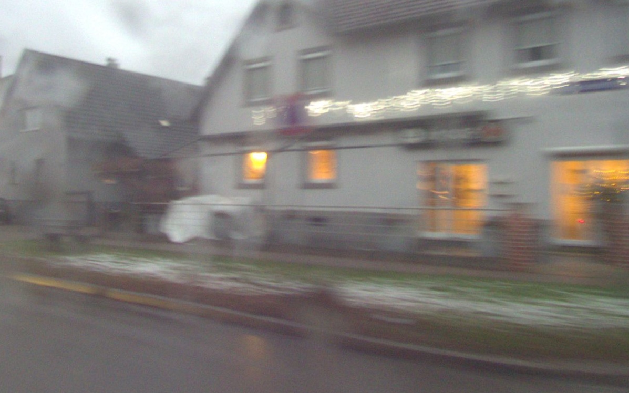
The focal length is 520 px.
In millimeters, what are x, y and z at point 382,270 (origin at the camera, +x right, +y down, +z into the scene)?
(1212, 1330, 10062)

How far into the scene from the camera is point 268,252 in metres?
13.5

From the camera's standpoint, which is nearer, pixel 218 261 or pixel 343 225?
pixel 218 261

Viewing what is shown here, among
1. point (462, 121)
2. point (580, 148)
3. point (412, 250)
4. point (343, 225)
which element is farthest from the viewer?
point (343, 225)

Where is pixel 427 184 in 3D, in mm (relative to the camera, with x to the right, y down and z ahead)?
(3148, -342, 15663)

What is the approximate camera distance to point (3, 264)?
1005 cm

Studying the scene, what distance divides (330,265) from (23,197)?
21512 mm

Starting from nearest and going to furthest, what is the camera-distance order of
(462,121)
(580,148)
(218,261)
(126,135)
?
(218,261)
(580,148)
(462,121)
(126,135)

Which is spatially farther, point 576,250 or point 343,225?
point 343,225

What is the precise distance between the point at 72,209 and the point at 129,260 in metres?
15.0

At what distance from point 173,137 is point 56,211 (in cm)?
755

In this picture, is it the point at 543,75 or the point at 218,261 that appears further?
the point at 543,75

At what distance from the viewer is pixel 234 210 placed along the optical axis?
16220 mm

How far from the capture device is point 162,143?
27.2 meters

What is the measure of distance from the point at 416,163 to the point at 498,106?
8.33ft

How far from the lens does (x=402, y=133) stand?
15.7 metres

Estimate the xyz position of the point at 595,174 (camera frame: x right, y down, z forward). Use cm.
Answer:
(654, -51, 1362)

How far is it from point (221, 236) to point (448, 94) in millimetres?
7557

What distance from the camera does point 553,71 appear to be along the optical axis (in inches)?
549

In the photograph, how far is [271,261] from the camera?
10.9 metres

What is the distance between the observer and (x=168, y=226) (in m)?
16.3

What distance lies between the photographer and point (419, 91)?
15.5 meters

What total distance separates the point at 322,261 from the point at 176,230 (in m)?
6.24
